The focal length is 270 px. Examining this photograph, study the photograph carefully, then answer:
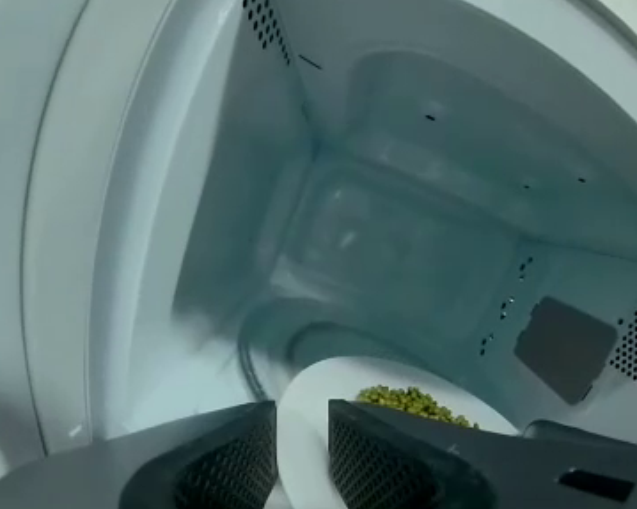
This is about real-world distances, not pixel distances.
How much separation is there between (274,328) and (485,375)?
248 millimetres

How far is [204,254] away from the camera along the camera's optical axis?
12.7cm

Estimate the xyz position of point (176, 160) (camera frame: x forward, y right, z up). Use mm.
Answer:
(71, -41, 28)

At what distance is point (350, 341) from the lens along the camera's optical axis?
25.5cm

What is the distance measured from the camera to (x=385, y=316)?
1.099 feet

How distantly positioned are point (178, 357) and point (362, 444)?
104 mm

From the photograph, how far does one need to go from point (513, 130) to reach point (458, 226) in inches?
7.08

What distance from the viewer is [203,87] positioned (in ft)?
0.22

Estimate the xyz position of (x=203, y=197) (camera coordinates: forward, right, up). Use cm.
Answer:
(9.6, -4.4, 2.2)

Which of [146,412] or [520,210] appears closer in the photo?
[146,412]

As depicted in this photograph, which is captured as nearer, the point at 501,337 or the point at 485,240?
the point at 501,337

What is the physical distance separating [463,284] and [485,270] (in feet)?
0.11

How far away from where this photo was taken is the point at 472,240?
31.0cm

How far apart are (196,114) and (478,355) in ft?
1.20

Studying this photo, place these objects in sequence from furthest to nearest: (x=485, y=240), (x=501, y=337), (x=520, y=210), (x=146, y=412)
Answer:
1. (x=485, y=240)
2. (x=501, y=337)
3. (x=520, y=210)
4. (x=146, y=412)

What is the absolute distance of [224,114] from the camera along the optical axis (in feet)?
0.28

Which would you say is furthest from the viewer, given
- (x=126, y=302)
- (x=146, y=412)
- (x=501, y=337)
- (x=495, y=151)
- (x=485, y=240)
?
(x=485, y=240)

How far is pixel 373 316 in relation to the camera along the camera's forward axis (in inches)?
13.25

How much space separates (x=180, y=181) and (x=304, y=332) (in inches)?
7.29

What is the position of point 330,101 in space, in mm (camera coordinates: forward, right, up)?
(171, 9, 105)

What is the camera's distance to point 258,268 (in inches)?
11.43

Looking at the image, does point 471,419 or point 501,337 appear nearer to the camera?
point 471,419

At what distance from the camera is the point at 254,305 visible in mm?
240
